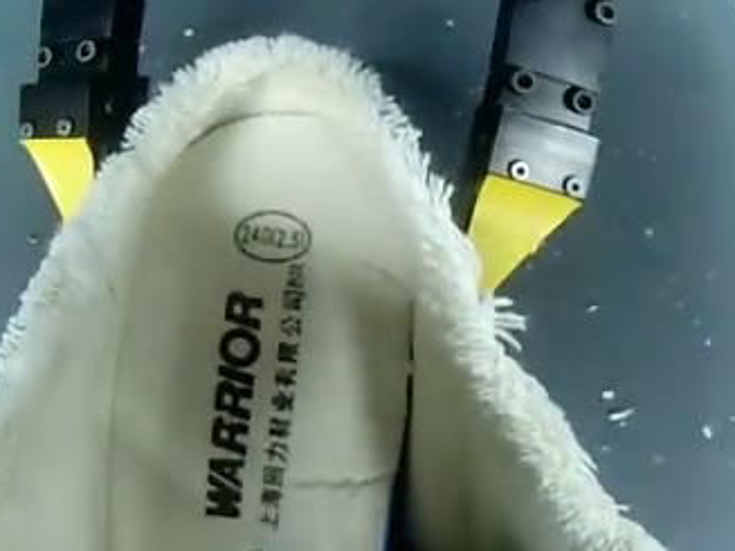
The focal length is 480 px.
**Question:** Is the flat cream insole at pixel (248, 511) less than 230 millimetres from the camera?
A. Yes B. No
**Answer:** A

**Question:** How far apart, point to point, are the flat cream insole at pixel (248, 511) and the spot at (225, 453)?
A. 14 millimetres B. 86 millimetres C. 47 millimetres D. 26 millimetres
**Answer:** A

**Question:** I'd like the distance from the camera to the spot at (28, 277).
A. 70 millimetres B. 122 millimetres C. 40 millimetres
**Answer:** B

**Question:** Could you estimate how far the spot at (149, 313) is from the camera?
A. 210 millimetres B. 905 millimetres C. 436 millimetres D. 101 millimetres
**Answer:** D

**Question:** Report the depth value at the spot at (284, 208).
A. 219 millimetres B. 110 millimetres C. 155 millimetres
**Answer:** B

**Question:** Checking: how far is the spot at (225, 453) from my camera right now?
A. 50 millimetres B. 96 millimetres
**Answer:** B

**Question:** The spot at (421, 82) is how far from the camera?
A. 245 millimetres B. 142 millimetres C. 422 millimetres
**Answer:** B

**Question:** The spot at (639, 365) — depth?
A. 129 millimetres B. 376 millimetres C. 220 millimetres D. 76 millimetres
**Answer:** A

